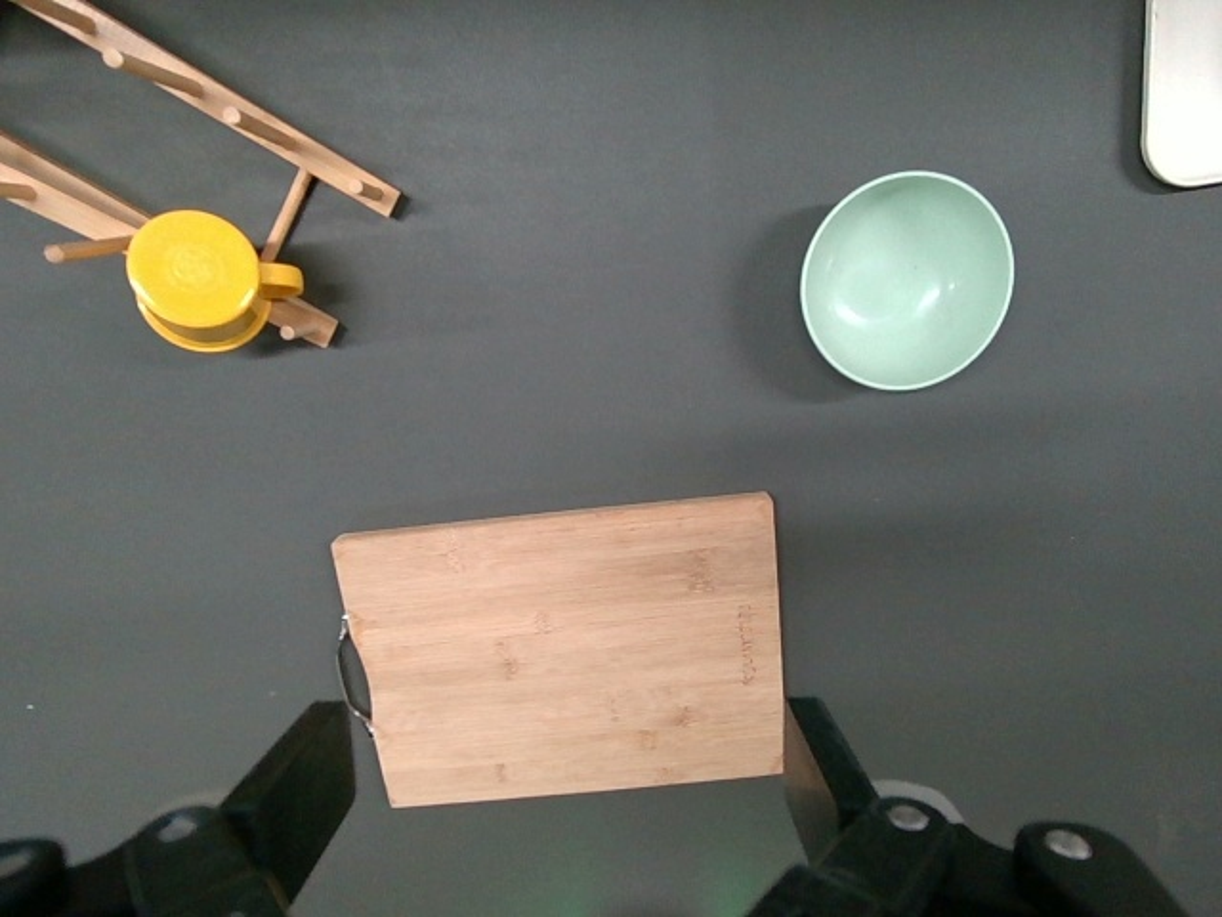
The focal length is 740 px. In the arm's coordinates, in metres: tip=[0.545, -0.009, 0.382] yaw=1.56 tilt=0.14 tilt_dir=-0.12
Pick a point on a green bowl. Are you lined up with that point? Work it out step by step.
Green bowl: at (909, 262)
Where the gripper would land: (610, 430)
Offset right in the picture: about 0.207 m
Offset up in the picture: about 0.114 m
Picture right, in the arm's axes = (cos(yaw), sin(yaw)) = (cos(1.56), sin(1.56)) = (0.011, 1.000)
Picture up, in the arm's axes = (-sin(yaw), cos(yaw)) = (-1.000, 0.011)
Move = offset right * picture right + offset up * picture up = 0.207 * (0.011, 1.000) + 0.114 * (-1.000, 0.011) = (-0.112, 0.208) m
Target = tip + move = (0.545, -0.009) + (-0.112, 0.208) = (0.433, 0.199) m
Distance to move = sqrt((-0.112)^2 + 0.208^2) = 0.236 m
Lined up (within 0.02 m)? 0.236 >= 0.02, so no
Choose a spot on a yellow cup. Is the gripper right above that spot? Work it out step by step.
Yellow cup: at (197, 276)
Where the gripper would land: (610, 430)
Offset right in the picture: about -0.227 m
Offset up in the picture: about 0.114 m
Picture right, in the arm's axes = (cos(yaw), sin(yaw)) = (cos(1.56), sin(1.56)) = (0.011, 1.000)
Picture up, in the arm's axes = (-sin(yaw), cos(yaw)) = (-1.000, 0.011)
Move = offset right * picture right + offset up * picture up = -0.227 * (0.011, 1.000) + 0.114 * (-1.000, 0.011) = (-0.116, -0.226) m
Target = tip + move = (0.545, -0.009) + (-0.116, -0.226) = (0.429, -0.235) m
Distance to move = sqrt((-0.116)^2 + (-0.226)^2) = 0.254 m
Lined up (within 0.02 m)? 0.254 >= 0.02, so no
